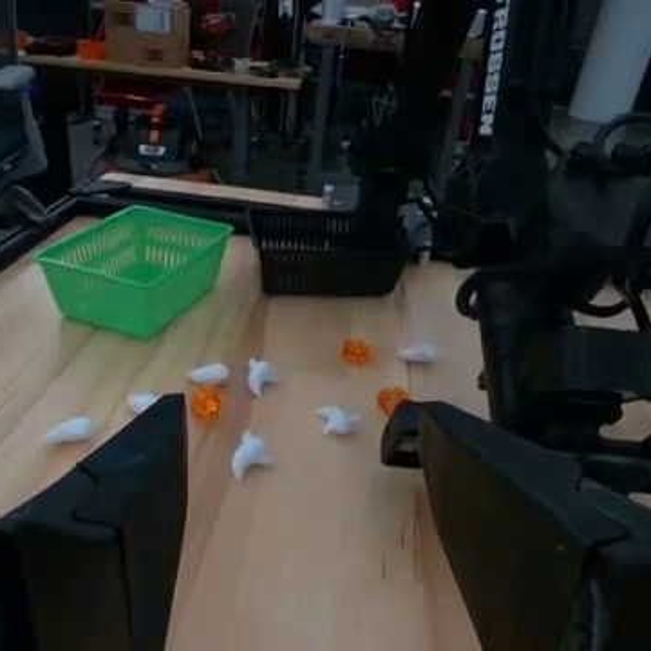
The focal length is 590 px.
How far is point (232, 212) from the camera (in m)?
0.74
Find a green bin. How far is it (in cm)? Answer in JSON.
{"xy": [111, 286], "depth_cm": 45.1}
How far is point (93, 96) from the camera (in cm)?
317.7
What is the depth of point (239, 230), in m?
0.70
